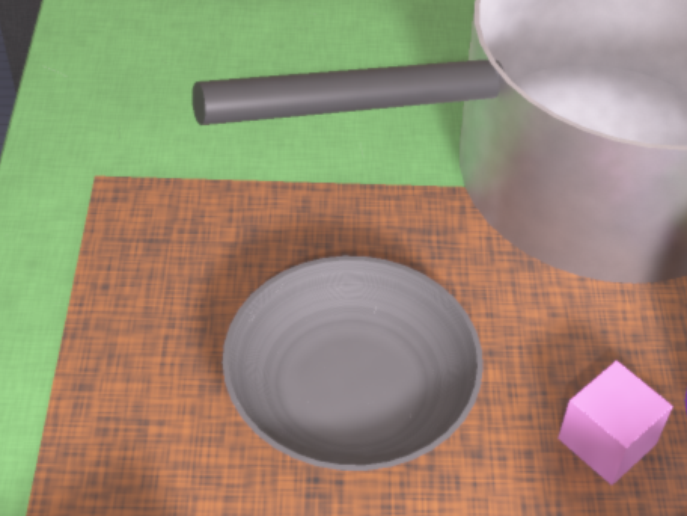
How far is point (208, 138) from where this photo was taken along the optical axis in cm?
77.9

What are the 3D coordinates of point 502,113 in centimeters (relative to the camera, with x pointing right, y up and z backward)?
(8.9, 8.0, -66.7)

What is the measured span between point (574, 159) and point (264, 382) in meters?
0.20

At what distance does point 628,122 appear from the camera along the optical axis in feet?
2.60

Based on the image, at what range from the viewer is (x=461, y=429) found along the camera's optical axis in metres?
0.64

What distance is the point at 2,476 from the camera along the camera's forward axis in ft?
2.03

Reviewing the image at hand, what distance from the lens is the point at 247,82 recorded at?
0.60 metres

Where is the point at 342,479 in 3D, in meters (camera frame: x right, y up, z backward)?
(0.000, -0.113, -0.622)

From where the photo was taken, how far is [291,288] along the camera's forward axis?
67.2cm

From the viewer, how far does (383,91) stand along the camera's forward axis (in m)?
0.63

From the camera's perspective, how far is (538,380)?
0.66 metres

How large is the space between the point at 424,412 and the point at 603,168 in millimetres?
162
